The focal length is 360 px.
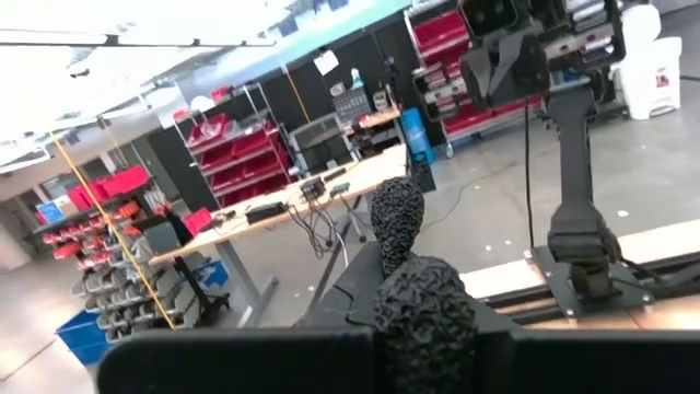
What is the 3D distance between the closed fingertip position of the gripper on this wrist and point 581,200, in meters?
0.558

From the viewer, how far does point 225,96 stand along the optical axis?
4993 millimetres

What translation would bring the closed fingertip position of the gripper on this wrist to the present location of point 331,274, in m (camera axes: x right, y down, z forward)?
(-0.183, 0.590, 2.819)

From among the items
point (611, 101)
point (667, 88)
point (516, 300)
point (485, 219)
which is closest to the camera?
point (516, 300)

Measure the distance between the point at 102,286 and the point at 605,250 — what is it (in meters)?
3.127

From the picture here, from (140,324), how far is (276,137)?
2.973 m

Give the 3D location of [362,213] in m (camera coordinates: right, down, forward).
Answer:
(0.093, 0.131, 3.411)

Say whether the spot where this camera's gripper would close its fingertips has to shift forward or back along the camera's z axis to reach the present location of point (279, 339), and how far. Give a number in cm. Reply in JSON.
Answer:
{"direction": "back", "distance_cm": 7.3}

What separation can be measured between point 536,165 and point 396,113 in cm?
174.7

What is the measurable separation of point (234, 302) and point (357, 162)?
1.654 meters

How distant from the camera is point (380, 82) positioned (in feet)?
15.415

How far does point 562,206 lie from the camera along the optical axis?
1.846 ft

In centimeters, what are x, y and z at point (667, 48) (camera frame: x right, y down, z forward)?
(262.0, -126.1, 292.0)

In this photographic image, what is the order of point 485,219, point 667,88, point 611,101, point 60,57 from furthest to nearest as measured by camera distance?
point 60,57 → point 611,101 → point 667,88 → point 485,219

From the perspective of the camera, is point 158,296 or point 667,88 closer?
point 158,296

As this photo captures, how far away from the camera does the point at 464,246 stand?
8.311ft

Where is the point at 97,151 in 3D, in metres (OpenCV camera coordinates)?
(-3.737, -0.714, 5.139)

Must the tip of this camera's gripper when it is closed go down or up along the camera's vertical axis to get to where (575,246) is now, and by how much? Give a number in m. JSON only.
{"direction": "down", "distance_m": 0.052}

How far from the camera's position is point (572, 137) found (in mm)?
586

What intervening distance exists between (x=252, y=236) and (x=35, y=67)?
290.6 centimetres

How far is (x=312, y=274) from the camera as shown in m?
3.057

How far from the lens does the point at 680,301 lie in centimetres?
53.4

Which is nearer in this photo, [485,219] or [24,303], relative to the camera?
[485,219]

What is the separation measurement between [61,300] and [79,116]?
246.6 cm

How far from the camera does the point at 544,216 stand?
8.183ft

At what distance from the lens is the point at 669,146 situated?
8.737 feet

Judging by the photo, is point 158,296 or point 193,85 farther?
point 193,85
